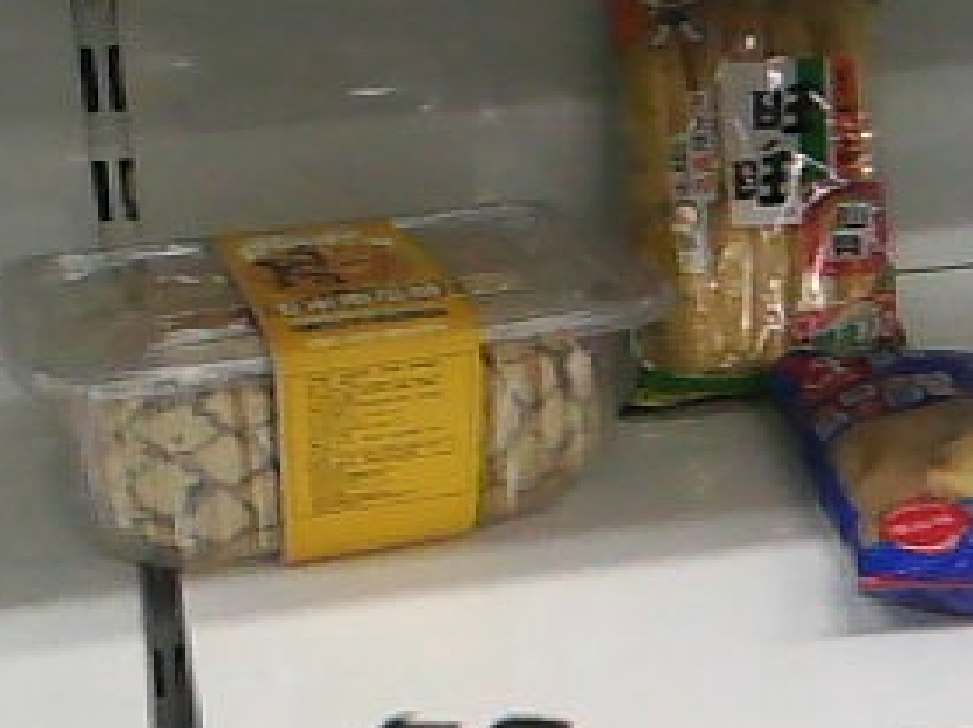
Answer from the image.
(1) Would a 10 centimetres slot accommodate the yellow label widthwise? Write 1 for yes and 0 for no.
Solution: 1
